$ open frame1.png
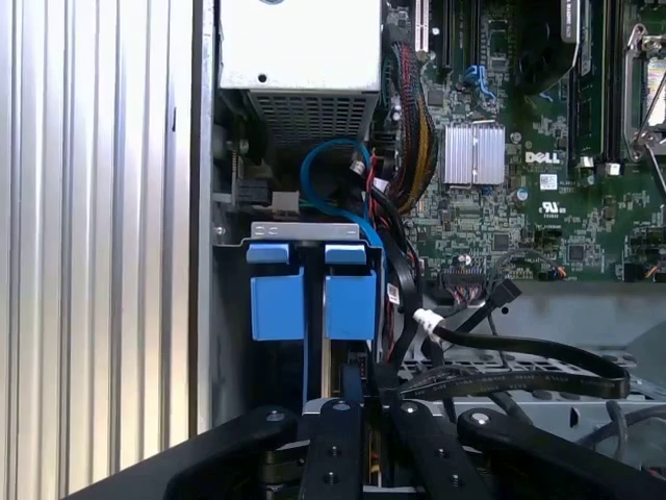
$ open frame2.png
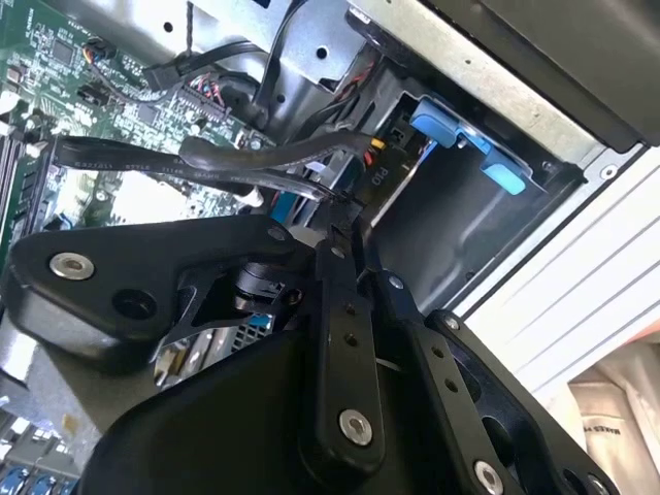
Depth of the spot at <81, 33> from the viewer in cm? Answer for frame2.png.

25.1 centimetres

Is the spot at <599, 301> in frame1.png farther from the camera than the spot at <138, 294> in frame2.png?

yes

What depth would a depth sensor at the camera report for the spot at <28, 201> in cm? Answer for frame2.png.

29.9 centimetres

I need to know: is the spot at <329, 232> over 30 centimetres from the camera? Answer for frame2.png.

no

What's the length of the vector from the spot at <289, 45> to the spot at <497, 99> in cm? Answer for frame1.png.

20.3 centimetres

